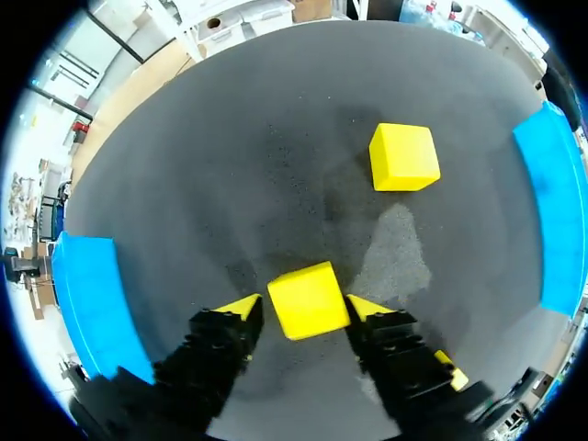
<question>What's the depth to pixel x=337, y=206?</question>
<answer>112 mm</answer>
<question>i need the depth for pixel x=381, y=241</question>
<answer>107 mm</answer>
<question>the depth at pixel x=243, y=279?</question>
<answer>114 mm</answer>
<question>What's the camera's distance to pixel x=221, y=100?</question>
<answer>126 mm</answer>
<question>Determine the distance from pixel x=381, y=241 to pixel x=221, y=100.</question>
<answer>161 mm</answer>
